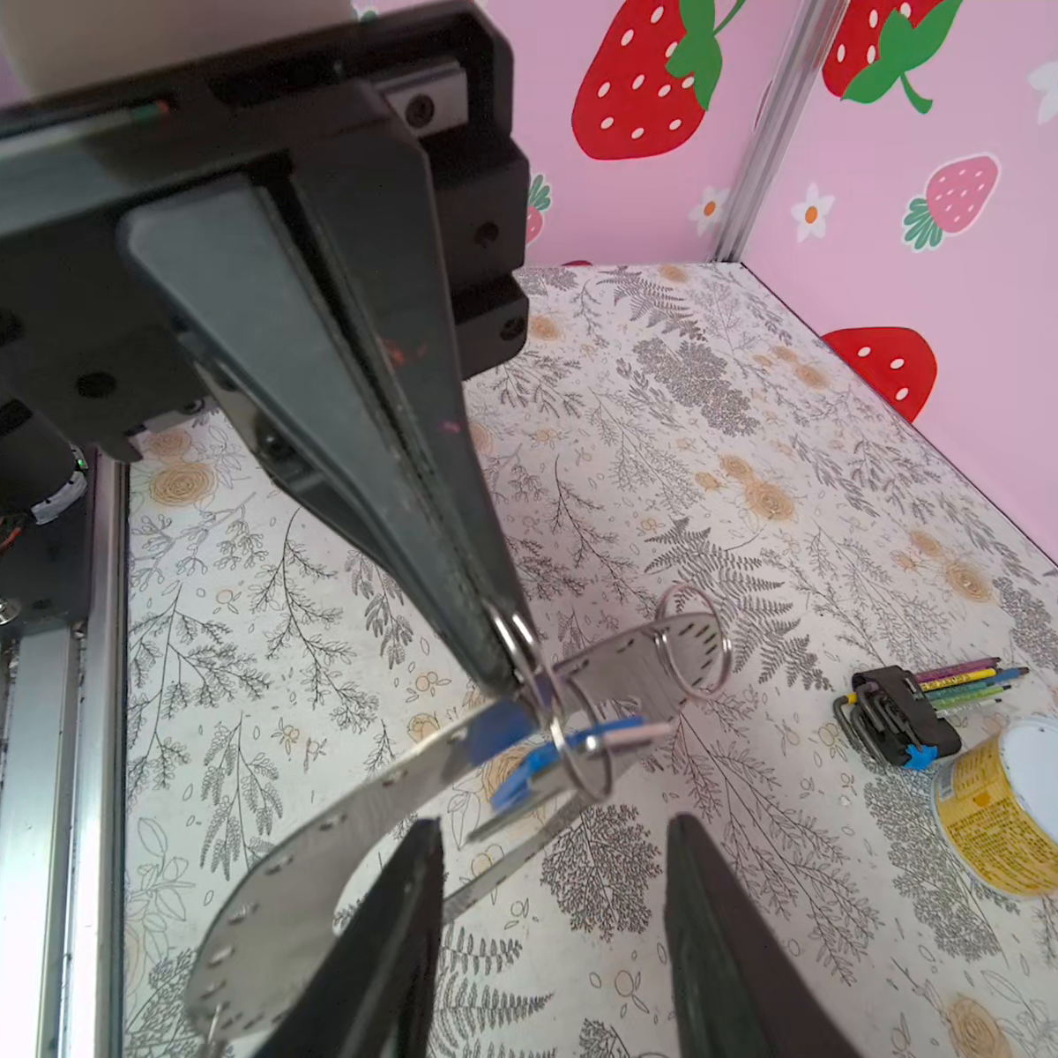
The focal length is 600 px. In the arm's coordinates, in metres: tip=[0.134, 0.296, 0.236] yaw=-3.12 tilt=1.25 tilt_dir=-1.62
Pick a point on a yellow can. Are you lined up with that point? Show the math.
Yellow can: pixel (1038, 825)
Going straight down, the gripper lands at: (438, 1030)
Offset right in the picture ≈ 0.287 m
Offset up in the picture ≈ 0.072 m
Picture right, in the arm's axes = (cos(yaw), sin(yaw)) = (cos(-3.12), sin(-3.12)) = (-1.000, -0.022)
Picture up, in the arm's axes = (-sin(yaw), cos(yaw)) = (0.022, -1.000)
Move = offset right × picture right + offset up × picture up = 0.287 × (-1.000, -0.022) + 0.072 × (0.022, -1.000) = (-0.285, -0.078) m
Goal = tip + move = (0.134, 0.296) + (-0.285, -0.078) = (-0.151, 0.218) m
Length of the move = √((-0.285)² + (-0.078)²) = 0.295 m
Lined up (within 0.02 m)? 0.295 ≥ 0.02, so no
